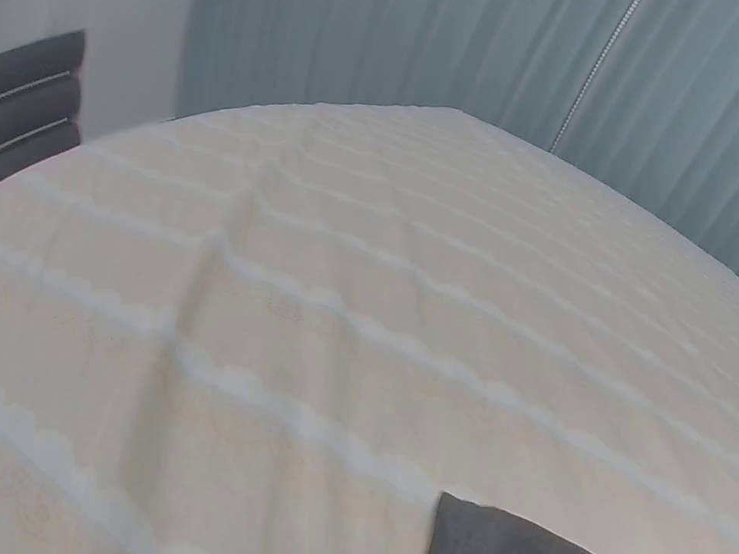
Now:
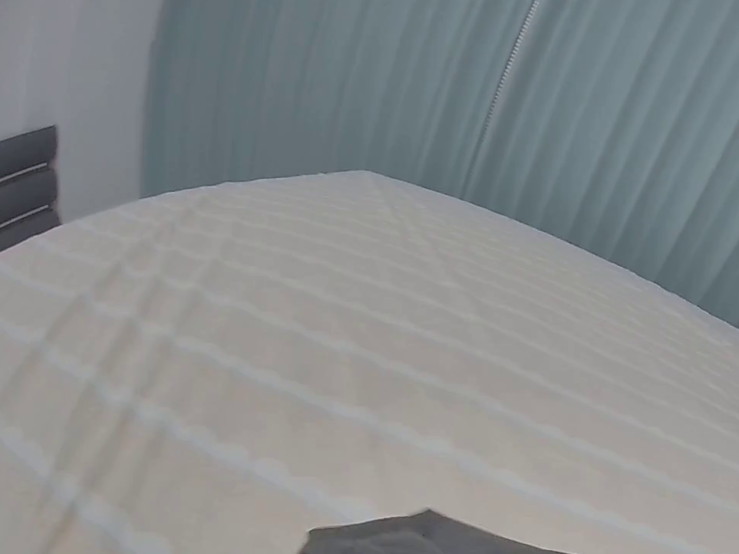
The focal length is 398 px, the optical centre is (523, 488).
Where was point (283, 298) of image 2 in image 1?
[527, 302]
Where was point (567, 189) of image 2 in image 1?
[665, 163]
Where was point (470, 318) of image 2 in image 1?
[692, 351]
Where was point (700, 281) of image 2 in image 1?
out of view
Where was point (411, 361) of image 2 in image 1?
[691, 421]
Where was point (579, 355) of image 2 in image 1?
out of view
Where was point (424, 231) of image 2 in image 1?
[572, 204]
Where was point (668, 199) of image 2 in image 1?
out of view
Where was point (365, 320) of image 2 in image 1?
[624, 350]
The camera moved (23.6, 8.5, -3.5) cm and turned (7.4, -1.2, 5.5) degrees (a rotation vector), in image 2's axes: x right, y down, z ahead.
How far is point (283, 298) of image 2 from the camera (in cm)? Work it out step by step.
In image 1: (527, 302)
Lens distortion: too large to triangulate
Estimated depth ≈ 33.7 cm
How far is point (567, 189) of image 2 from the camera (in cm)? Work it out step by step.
In image 1: (665, 163)
Lens distortion: too large to triangulate
Estimated depth ≈ 118.2 cm
